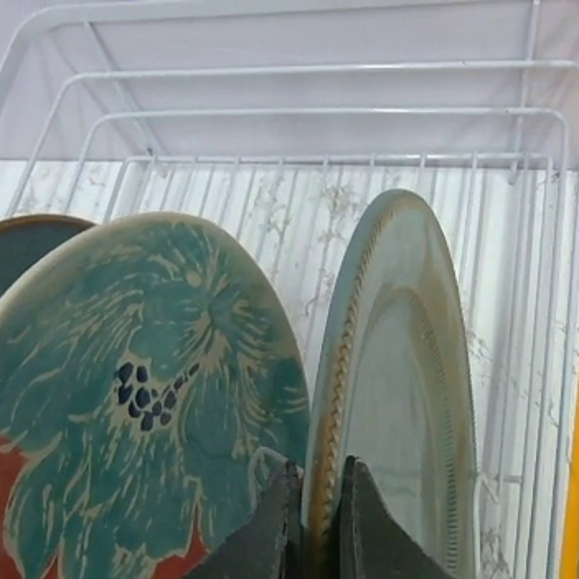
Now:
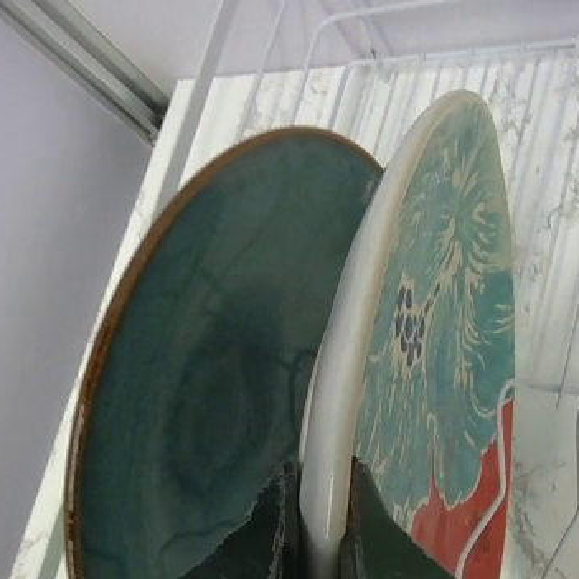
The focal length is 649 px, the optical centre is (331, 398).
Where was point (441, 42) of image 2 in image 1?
[211, 149]
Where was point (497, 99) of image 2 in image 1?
[261, 203]
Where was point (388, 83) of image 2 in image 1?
[165, 179]
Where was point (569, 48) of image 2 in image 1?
[320, 165]
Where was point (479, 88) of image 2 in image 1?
[246, 191]
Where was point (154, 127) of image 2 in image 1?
out of view
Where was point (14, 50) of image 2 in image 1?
out of view
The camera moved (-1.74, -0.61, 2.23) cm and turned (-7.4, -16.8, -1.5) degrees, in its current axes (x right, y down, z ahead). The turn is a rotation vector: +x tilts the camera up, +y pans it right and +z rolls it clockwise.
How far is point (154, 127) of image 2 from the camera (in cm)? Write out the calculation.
Match in image 1: out of view, so can't triangulate
Depth by eye: about 53.7 cm
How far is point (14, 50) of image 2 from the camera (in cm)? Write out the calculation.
Match in image 1: out of view, so can't triangulate
Depth by eye: about 44.7 cm
